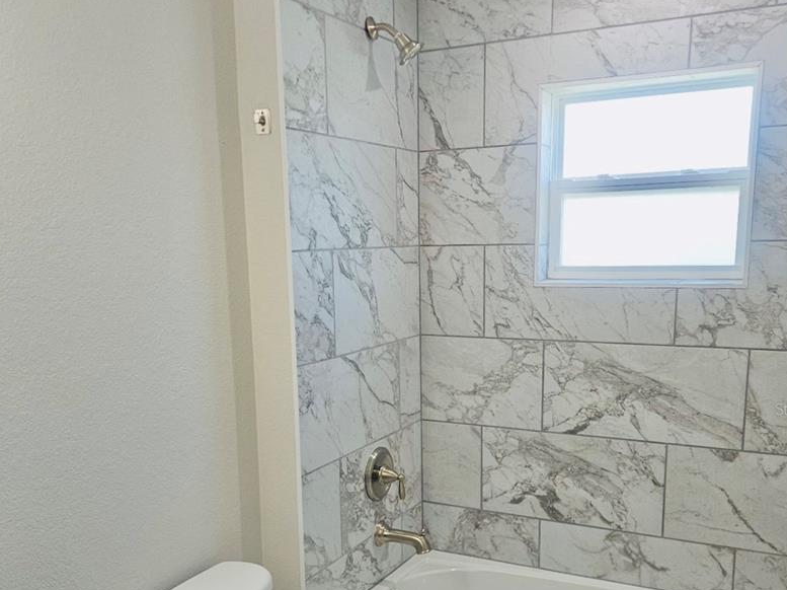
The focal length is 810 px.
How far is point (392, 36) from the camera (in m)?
2.300
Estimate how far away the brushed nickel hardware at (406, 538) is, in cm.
262.0
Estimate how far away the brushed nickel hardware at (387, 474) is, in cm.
261.6
